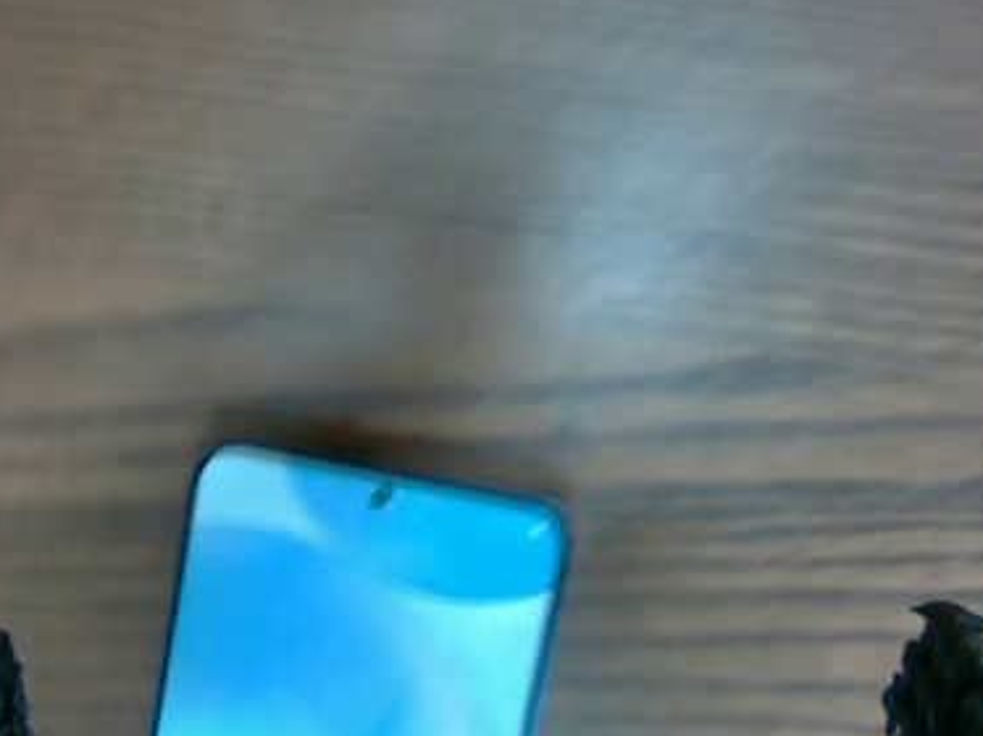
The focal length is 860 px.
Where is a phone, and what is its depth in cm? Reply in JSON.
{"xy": [366, 579], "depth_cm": 16.4}
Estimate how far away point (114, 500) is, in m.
0.178
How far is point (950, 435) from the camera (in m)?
0.170
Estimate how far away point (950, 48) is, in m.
0.165
